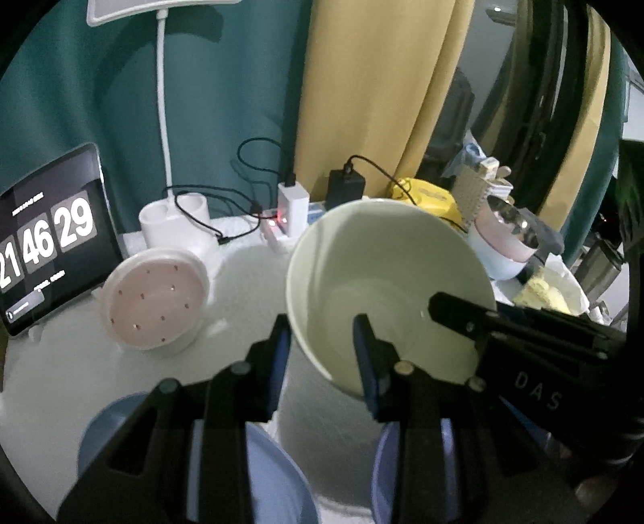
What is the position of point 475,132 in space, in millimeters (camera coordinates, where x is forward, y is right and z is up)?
(1010, 840, 690)

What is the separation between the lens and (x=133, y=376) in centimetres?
17.1

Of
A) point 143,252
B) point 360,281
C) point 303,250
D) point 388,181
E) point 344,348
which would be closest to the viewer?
point 303,250

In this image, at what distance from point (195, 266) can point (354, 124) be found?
26.8 centimetres

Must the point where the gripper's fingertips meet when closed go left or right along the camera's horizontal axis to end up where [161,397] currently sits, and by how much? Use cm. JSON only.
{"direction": "left", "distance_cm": 5.0}

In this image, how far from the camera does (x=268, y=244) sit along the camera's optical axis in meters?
0.337

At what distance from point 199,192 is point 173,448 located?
32.0 cm

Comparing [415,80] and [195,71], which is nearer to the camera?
[195,71]

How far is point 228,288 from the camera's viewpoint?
0.898 feet

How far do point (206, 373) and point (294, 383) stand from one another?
0.084 m

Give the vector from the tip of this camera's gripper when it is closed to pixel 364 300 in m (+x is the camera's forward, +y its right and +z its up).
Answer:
(0.043, 0.031, 0.006)

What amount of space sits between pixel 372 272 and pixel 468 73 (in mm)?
1233

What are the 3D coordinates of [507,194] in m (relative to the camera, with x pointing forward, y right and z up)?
(0.392, 0.387, 0.136)

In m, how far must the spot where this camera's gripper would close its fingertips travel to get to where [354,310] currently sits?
0.045

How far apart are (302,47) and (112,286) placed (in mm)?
358

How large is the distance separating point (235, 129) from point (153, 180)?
128 millimetres

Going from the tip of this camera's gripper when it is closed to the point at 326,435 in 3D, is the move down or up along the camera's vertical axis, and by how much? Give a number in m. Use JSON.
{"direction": "down", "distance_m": 0.116}

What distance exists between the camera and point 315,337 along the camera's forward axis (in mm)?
140

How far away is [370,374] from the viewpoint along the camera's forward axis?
0.079 metres

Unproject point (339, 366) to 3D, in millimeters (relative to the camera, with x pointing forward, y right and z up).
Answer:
(136, 11, -62)

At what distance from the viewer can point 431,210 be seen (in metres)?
0.367

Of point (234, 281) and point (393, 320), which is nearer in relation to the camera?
point (393, 320)

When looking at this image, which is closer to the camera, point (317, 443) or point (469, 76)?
point (317, 443)

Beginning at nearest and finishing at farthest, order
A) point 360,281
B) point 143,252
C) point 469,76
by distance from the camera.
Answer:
point 360,281
point 143,252
point 469,76

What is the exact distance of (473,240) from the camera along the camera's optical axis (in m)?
0.326

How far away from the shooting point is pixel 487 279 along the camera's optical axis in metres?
0.124

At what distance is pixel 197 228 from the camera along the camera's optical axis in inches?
10.85
